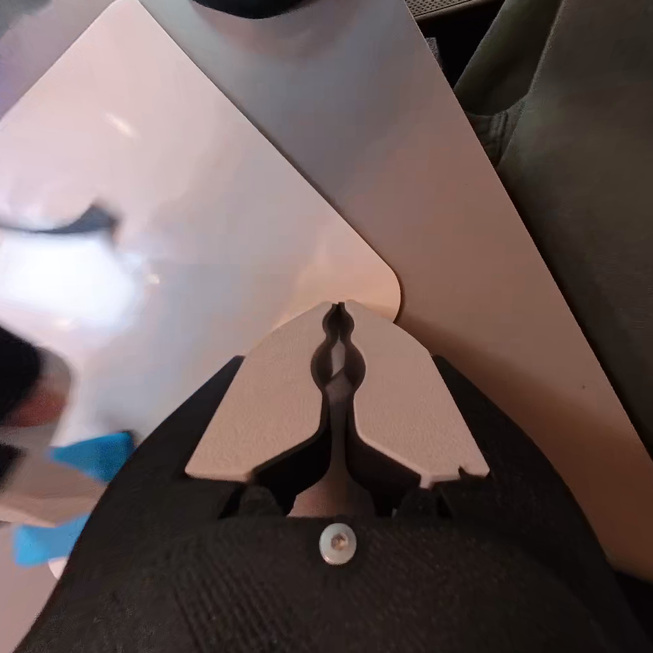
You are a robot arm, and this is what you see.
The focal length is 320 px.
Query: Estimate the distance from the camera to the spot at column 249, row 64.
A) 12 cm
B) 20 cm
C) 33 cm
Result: B
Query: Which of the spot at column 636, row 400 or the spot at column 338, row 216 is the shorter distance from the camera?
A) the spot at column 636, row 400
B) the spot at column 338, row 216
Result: A
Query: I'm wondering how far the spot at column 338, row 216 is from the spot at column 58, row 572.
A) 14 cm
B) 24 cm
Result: B
